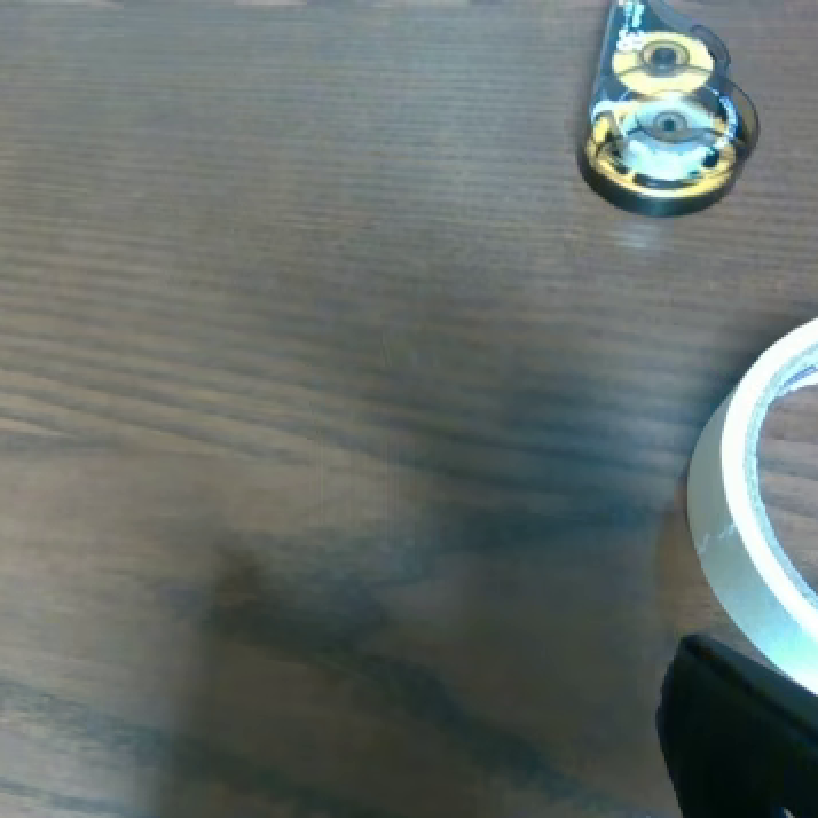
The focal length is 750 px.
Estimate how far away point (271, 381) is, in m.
0.207
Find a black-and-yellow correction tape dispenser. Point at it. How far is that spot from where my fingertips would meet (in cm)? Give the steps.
Where the fingertips would meet: at (306, 676), depth: about 9.5 cm
Black-and-yellow correction tape dispenser: at (670, 115), depth: about 21.4 cm
Forward = object depth - fingertip depth = 21.4 - 9.5 = 11.9 cm
Right of the fingertips: about 10.4 cm
Down from the fingertips: about -12.0 cm
Total distance = sqrt(forward^2 + right^2 + down^2) = sqrt(11.9^2 + 10.4^2 + (-12.0)^2) = 19.8 cm
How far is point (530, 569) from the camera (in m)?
0.176
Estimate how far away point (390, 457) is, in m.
0.193
